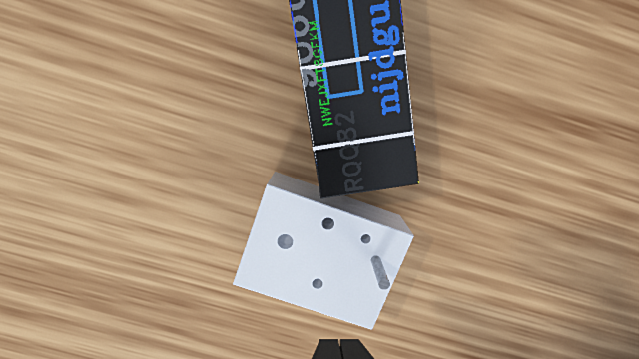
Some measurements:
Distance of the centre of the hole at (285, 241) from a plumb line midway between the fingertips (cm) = 2.6
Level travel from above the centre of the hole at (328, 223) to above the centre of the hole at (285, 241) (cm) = 2.6
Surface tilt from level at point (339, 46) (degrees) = 0
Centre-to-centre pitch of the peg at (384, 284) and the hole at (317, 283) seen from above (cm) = 3.6
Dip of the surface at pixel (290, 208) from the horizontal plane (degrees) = 0
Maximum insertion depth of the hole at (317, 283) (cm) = 0.5
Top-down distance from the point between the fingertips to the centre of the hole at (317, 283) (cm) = 2.1
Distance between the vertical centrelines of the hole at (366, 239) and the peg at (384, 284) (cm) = 1.4
